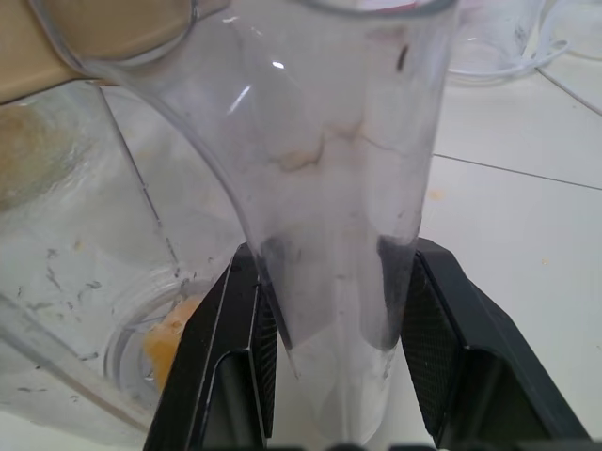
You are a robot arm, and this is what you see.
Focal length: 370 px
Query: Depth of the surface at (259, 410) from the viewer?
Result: About 0.066 meters
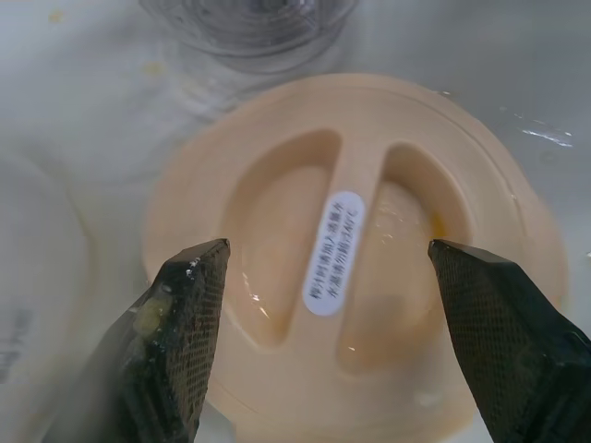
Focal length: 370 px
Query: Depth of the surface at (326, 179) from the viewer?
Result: About 0.129 meters
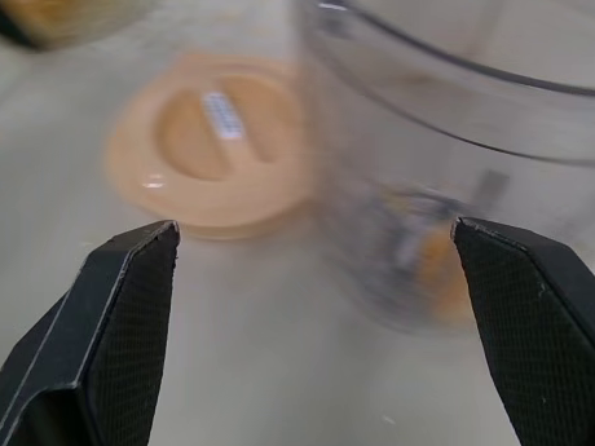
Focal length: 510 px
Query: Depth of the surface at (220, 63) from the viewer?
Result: About 0.314 meters
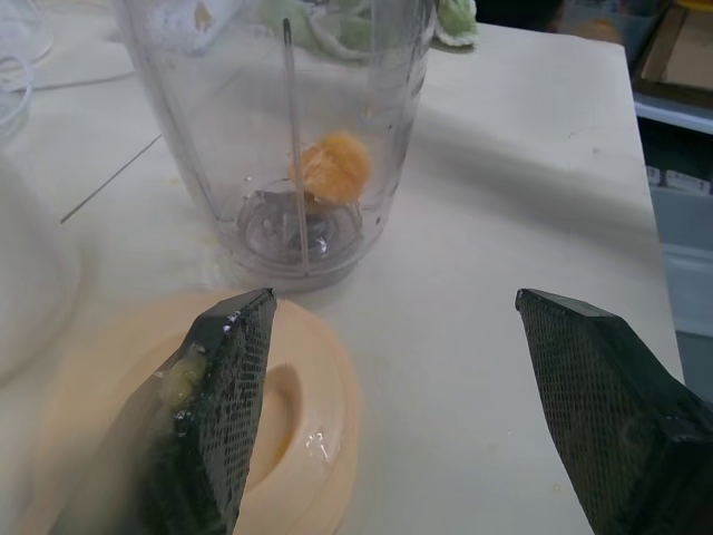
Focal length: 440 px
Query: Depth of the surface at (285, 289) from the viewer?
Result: About 0.234 meters
